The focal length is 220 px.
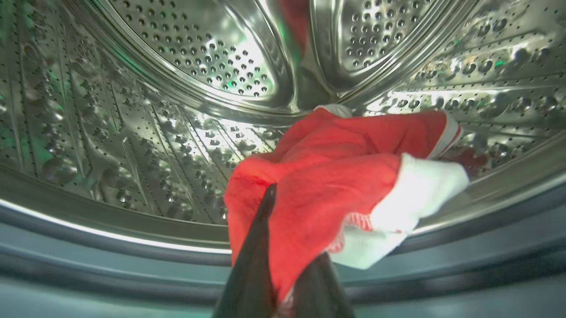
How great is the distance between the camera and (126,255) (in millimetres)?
148

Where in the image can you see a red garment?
[344,176]

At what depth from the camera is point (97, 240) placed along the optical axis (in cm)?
14.4

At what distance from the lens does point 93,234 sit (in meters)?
0.144

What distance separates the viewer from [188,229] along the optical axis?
0.170m

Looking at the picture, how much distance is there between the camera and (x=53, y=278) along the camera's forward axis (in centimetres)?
12.0

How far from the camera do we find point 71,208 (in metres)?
0.144
